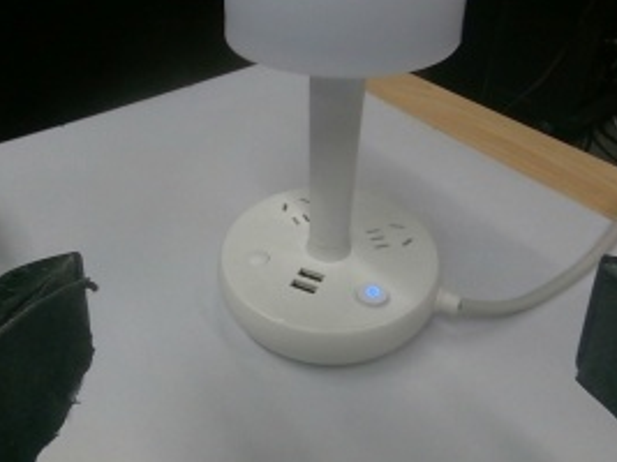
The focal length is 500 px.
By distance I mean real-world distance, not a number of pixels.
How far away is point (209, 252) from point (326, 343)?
4.44 inches

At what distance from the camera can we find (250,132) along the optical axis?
0.421 meters

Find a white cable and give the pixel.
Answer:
[555,285]

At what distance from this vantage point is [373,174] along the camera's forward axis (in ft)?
1.230

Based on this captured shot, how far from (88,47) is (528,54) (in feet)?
4.039

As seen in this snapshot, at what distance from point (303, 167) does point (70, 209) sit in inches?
6.70

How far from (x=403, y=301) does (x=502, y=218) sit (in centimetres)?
13.3

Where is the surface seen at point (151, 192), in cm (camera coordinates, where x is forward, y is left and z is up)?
(35.7, 11.3, 2.7)

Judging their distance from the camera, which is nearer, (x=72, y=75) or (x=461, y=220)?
(x=461, y=220)

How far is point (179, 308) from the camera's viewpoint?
0.901ft

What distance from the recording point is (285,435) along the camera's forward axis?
0.724 feet

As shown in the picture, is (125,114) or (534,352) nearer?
(534,352)

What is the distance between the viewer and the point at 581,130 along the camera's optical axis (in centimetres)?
153.9

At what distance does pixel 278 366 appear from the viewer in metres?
0.247

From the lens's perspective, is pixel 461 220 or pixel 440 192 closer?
pixel 461 220

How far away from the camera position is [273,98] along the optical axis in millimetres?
471

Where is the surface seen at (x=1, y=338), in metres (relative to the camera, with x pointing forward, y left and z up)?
(0.062, 0.039, -0.014)

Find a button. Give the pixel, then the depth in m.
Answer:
(373, 294), 0.242 m

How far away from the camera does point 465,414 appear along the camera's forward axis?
0.754ft
